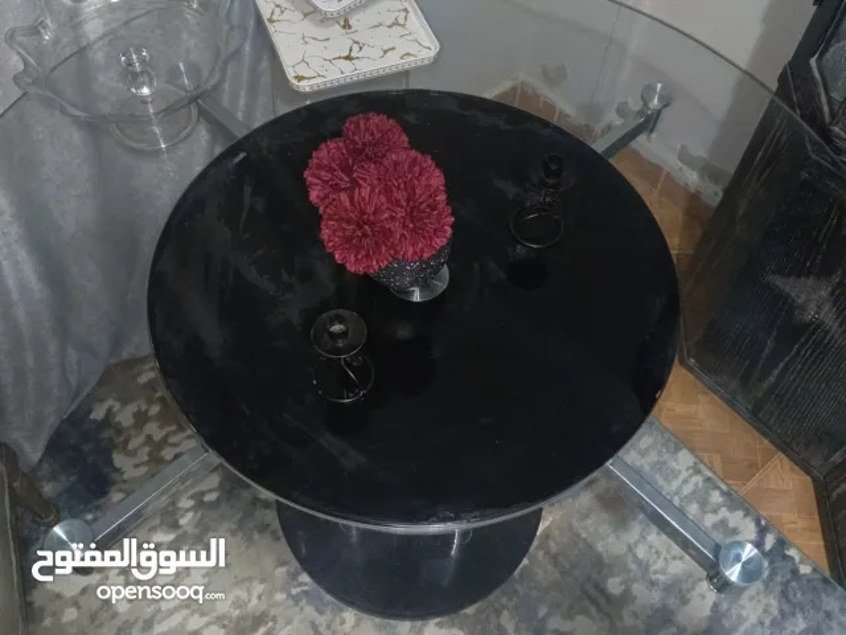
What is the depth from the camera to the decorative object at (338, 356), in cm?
90.3
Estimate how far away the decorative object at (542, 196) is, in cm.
103.3
